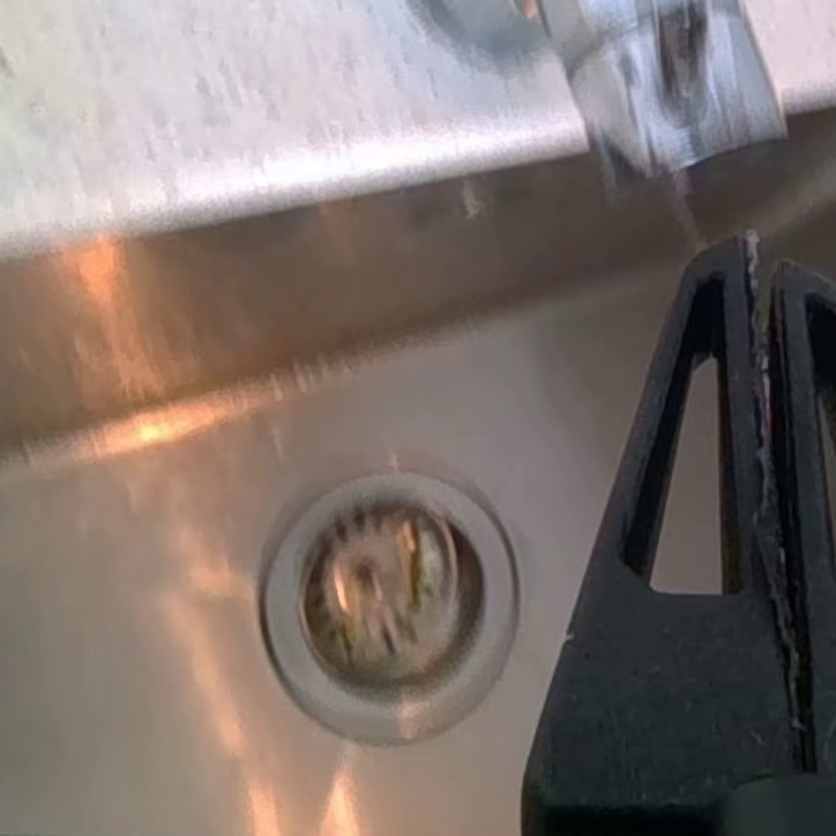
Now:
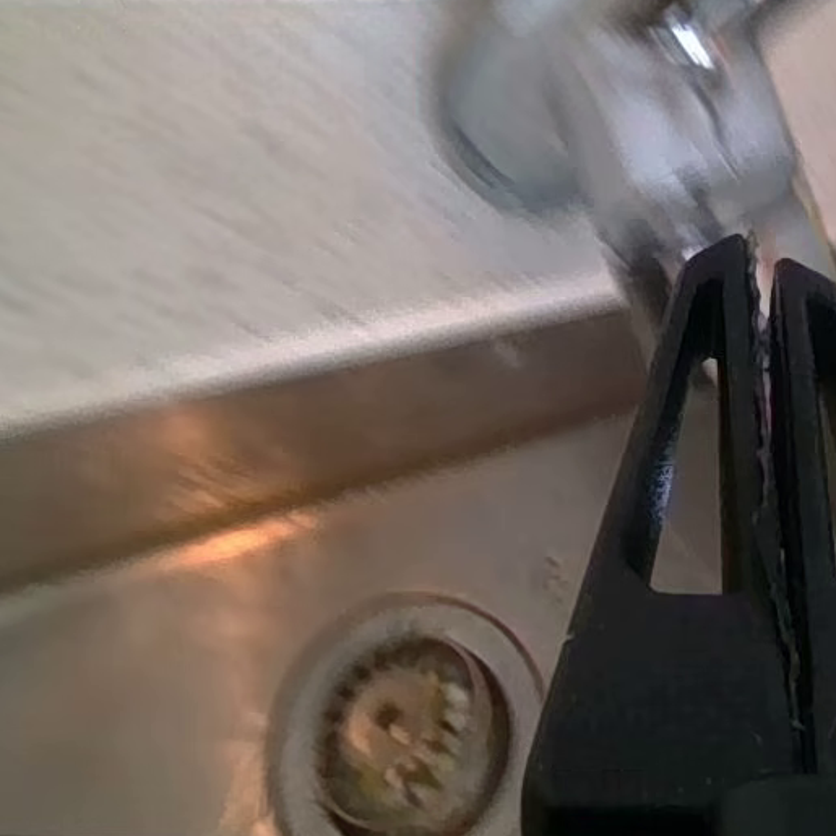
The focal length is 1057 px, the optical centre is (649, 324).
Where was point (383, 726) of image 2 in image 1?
[362, 585]
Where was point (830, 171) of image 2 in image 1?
[761, 33]
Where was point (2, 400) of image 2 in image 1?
[30, 210]
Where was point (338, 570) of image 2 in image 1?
[310, 439]
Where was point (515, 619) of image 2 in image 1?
[484, 488]
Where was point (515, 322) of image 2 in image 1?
[481, 160]
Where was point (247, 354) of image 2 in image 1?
[244, 178]
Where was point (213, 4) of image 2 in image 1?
out of view
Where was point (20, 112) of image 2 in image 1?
out of view
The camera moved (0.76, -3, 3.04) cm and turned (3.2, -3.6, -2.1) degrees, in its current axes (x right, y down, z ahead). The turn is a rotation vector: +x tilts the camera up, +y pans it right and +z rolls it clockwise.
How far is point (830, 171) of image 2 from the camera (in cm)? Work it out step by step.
In image 1: (761, 33)
Lens distortion: small
Corrected for the turn = (761, 33) rotated by (-3.2, 3.6, 2.1) degrees = (836, 99)
Shift in y = 99 - 171 = -72 px
Pixels from centre = 99 - 324 = -225 px
Depth = (focal length * move down - pixels from centre * move ahead) / shift = (1057 * (-3) - (-225) * 3.04) / (-72) = (-3171 - (-684)) / (-72) = -2487 / (-72) = 34.5 cm
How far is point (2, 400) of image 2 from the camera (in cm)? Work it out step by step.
In image 1: (30, 210)
Lens distortion: small
Corrected for the turn = (30, 210) rotated by (-3.2, 3.6, 2.1) degrees = (122, 252)
Shift in y = 252 - 400 = -148 px
Pixels from centre = 252 - 324 = -72 px
Depth = (focal length * move down - pixels from centre * move ahead) / shift = (1057 * (-3) - (-72) * 3.04) / (-148) = (-3171 - (-218.88)) / (-148) = -2952.12 / (-148) = 19.9 cm
